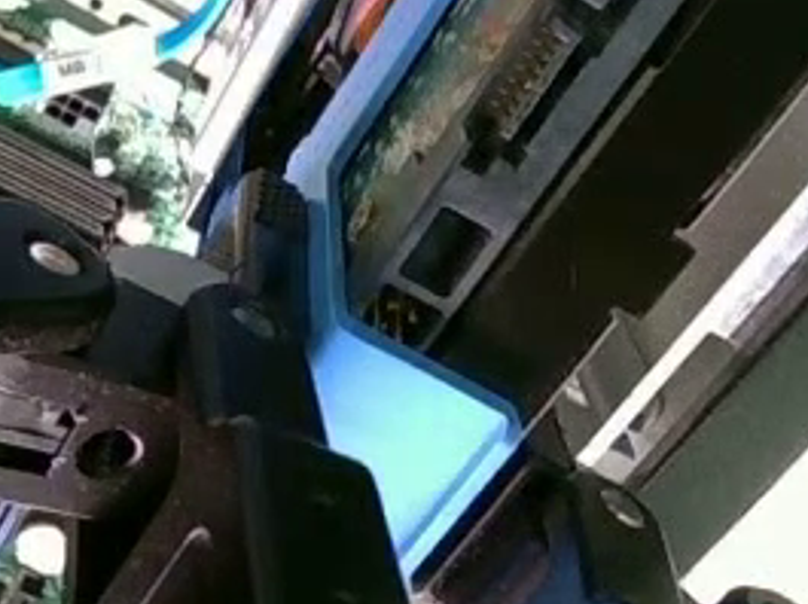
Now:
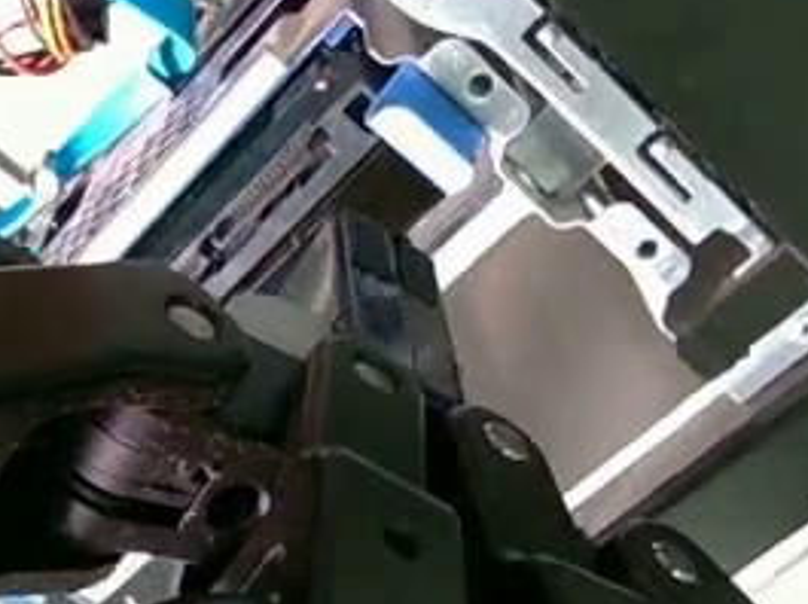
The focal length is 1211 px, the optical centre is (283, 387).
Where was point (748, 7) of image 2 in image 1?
out of view
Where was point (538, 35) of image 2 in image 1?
out of view
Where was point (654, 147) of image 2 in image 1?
out of view
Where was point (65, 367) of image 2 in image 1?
on the gripper
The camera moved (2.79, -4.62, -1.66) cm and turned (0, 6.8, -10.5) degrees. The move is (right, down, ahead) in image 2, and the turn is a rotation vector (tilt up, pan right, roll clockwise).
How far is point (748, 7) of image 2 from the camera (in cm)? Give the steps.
Same point in image 1: out of view, so can't triangulate
Depth by eye ~ 14.4 cm
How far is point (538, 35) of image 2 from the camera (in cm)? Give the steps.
Same point in image 1: out of view, so can't triangulate
Depth by eye ~ 15.1 cm
